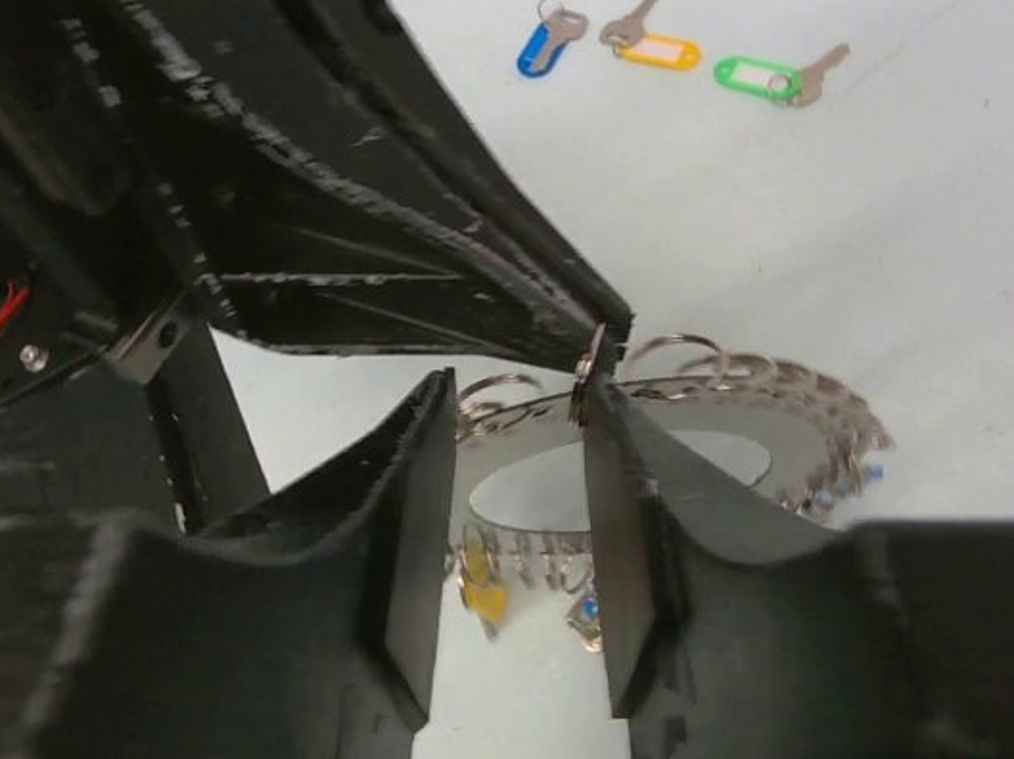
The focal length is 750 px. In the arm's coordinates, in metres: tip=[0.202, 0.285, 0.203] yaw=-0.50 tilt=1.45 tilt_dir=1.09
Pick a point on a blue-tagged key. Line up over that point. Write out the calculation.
Blue-tagged key: at (564, 25)
Going straight down, the gripper lands at: (603, 584)
Error right in the picture ~ -0.004 m
Error up in the picture ~ 0.327 m
Picture right, in the arm's axes = (cos(yaw), sin(yaw)) = (cos(-0.50), sin(-0.50)) = (0.878, -0.479)
Picture up, in the arm's axes = (-sin(yaw), cos(yaw)) = (0.479, 0.878)
Move = error right * picture right + error up * picture up = -0.004 * (0.878, -0.479) + 0.327 * (0.479, 0.878) = (0.153, 0.289) m
Goal = tip + move = (0.202, 0.285) + (0.153, 0.289) = (0.355, 0.574) m
Length of the move = sqrt(0.153**2 + 0.289**2) = 0.327 m
Lined up before the move (within 0.02 m)? 0.327 >= 0.02, so no
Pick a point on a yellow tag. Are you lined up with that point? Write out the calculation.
Yellow tag: at (658, 50)
Going straight down, the gripper lands at: (603, 584)
Error right in the picture ~ 0.050 m
Error up in the picture ~ 0.295 m
Picture right, in the arm's axes = (cos(yaw), sin(yaw)) = (cos(-0.50), sin(-0.50)) = (0.878, -0.479)
Picture up, in the arm's axes = (-sin(yaw), cos(yaw)) = (0.479, 0.878)
Move = error right * picture right + error up * picture up = 0.050 * (0.878, -0.479) + 0.295 * (0.479, 0.878) = (0.185, 0.235) m
Goal = tip + move = (0.202, 0.285) + (0.185, 0.235) = (0.387, 0.520) m
Length of the move = sqrt(0.185**2 + 0.235**2) = 0.299 m
Lined up (within 0.02 m)? 0.299 >= 0.02, so no
